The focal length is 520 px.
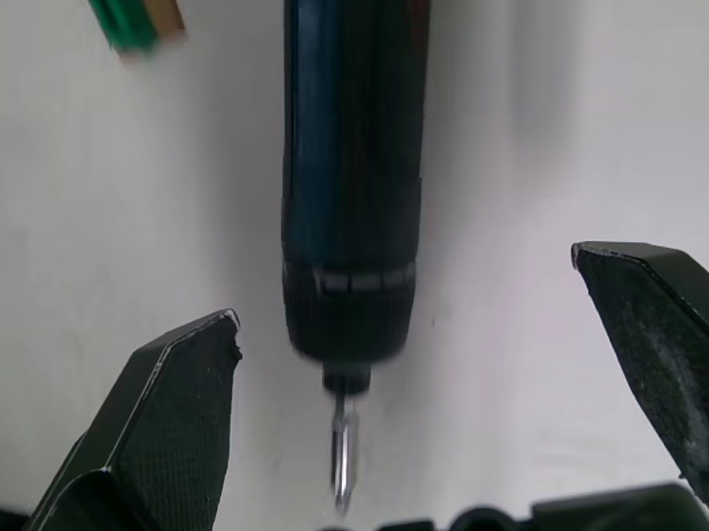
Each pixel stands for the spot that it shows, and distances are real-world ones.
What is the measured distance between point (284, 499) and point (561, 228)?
153 mm

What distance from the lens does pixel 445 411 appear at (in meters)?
0.183

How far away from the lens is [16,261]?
0.704 feet

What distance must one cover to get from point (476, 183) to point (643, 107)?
4.8 cm

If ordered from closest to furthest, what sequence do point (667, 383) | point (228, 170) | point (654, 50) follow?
1. point (667, 383)
2. point (654, 50)
3. point (228, 170)

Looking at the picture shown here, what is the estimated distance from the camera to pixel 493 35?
141 mm

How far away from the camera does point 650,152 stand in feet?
0.455

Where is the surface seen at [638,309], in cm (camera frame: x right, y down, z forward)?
(4.5, 0.7, 8.1)

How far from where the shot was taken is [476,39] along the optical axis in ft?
0.466

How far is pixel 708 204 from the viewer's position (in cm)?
13.9

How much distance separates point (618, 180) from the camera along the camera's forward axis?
0.143 meters

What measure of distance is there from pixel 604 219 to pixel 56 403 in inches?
9.32

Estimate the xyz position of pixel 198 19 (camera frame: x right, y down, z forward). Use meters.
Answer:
(-0.049, -0.078, 0.163)

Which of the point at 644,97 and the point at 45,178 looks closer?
the point at 644,97

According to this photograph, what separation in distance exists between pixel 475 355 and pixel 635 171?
0.075 meters

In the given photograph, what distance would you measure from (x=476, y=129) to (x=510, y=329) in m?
0.064

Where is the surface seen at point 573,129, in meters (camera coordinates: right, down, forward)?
(0.061, -0.038, 0.142)

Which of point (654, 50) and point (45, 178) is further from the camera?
point (45, 178)

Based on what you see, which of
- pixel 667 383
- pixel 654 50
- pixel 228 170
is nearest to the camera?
pixel 667 383

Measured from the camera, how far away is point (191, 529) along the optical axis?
2.94 inches

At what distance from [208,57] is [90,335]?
12.5cm

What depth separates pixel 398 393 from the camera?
186mm

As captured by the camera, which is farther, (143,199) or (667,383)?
(143,199)
